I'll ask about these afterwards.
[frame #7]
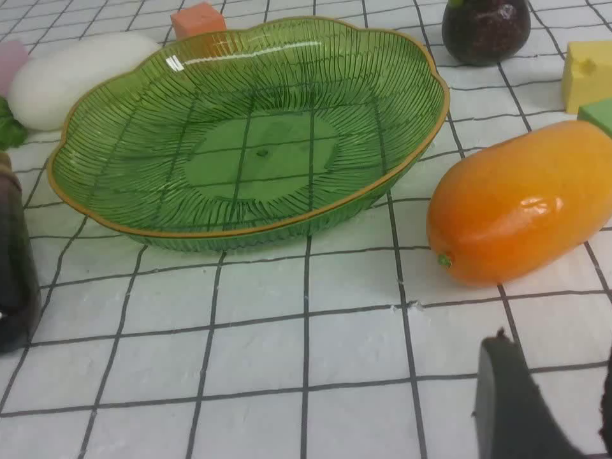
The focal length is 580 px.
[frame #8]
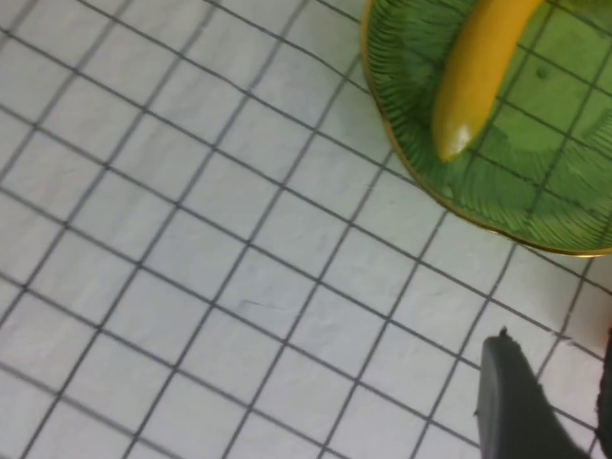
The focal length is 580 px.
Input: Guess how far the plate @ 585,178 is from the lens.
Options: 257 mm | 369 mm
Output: 369 mm
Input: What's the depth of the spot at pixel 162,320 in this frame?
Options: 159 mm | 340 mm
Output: 340 mm
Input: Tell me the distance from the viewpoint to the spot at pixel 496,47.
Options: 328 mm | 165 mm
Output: 328 mm
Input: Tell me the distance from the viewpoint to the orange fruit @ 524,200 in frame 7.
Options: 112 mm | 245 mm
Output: 245 mm
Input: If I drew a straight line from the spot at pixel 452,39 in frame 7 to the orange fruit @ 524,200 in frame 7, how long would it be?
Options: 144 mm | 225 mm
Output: 225 mm
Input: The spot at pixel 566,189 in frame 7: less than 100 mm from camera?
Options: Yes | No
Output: No
